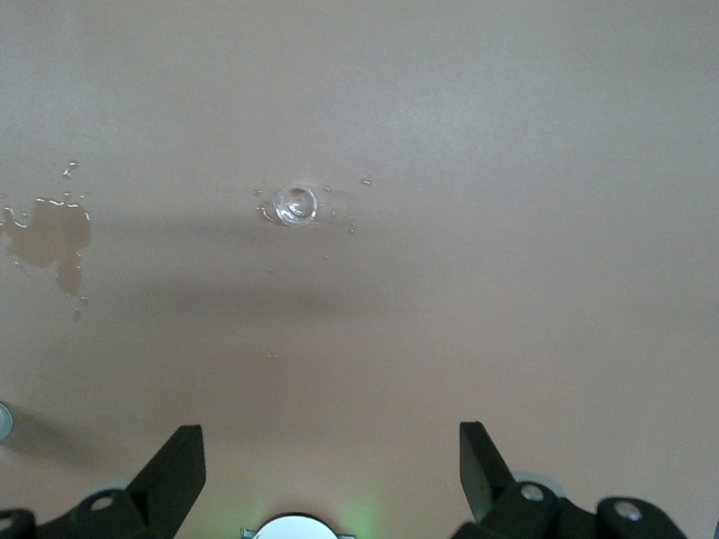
### Looking from the camera, how much further away is the spot at (592,383) than the spot at (70,129)? Use a full sentence.
Subtracting the depth of the spot at (70,129) from that of the spot at (592,383) gives 9.0 centimetres.

### Looking from the camera, how much further away is the spot at (681,482) than the spot at (224,206)? Use a full sentence.
Subtracting the depth of the spot at (224,206) from that of the spot at (681,482) gives 10.9 centimetres.

### What's the depth to the spot at (170,76)? Use a full sentence.
The distance from the camera to the spot at (170,76) comes out to 55.2 centimetres.

### What's the depth of the spot at (123,90) in this frame? Use a full sentence.
Looking through the camera, the spot at (123,90) is about 55.6 centimetres away.

